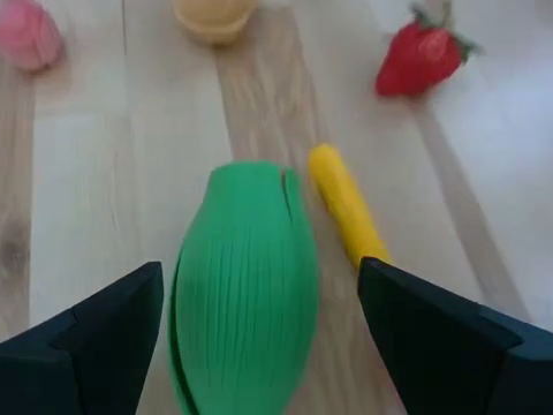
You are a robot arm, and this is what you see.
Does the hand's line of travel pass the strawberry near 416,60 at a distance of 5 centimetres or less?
No.
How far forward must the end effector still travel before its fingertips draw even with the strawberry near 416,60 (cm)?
8.1 centimetres.
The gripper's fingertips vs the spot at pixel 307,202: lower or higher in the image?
Lower.
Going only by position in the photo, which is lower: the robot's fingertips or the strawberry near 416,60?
The robot's fingertips.
